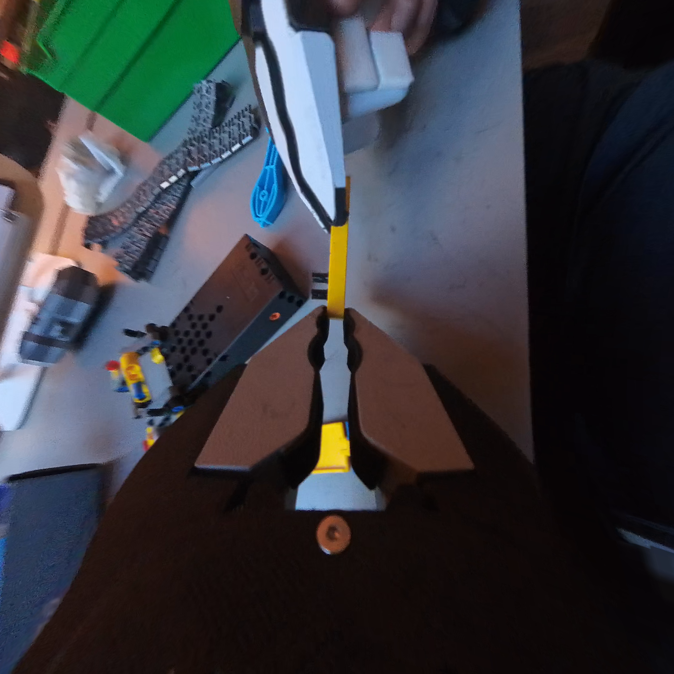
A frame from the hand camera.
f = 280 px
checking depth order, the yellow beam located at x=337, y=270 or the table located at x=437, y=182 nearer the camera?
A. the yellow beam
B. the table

A. the yellow beam

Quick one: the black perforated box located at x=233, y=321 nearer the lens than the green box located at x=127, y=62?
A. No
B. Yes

B. Yes

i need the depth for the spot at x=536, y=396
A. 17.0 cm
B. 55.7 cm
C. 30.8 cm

A. 17.0 cm

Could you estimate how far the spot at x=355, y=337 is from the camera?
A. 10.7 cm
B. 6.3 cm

A. 10.7 cm

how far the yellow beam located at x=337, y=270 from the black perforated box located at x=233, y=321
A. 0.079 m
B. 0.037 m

A. 0.079 m

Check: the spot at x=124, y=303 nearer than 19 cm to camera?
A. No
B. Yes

A. No

